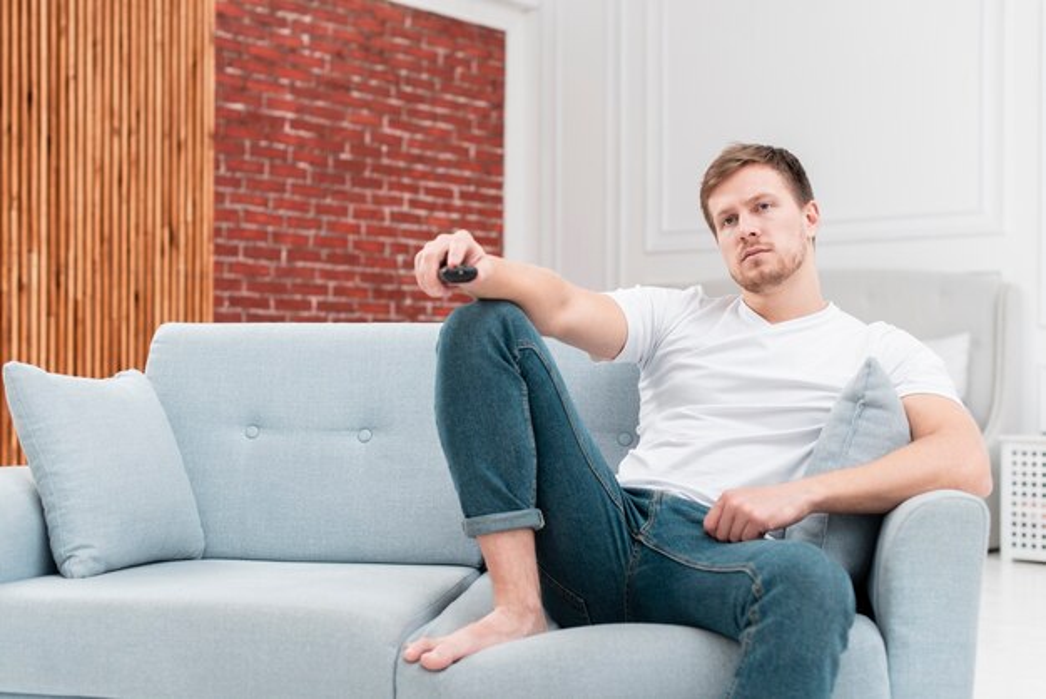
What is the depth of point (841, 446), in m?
2.174
